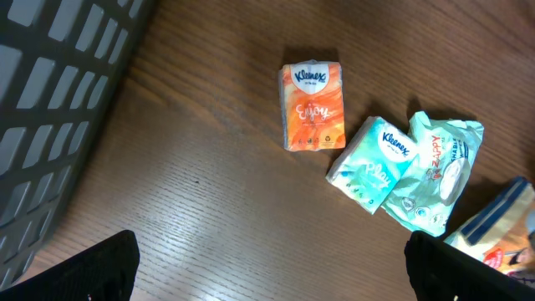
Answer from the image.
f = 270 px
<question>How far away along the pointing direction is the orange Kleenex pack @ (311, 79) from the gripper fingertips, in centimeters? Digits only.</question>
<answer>16.3</answer>
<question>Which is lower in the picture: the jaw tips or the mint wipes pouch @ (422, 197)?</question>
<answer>The jaw tips</answer>
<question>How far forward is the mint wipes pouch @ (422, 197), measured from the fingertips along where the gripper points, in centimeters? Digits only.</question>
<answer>13.3</answer>
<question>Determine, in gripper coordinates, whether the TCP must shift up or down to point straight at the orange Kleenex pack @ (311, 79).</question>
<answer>up</answer>
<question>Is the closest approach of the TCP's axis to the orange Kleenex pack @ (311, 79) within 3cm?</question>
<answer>No</answer>
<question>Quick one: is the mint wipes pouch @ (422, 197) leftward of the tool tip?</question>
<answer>No</answer>
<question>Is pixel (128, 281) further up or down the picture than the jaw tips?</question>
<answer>Down</answer>
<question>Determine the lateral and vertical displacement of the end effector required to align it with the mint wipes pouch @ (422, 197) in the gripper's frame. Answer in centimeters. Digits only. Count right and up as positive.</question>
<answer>14.1, -7.5</answer>
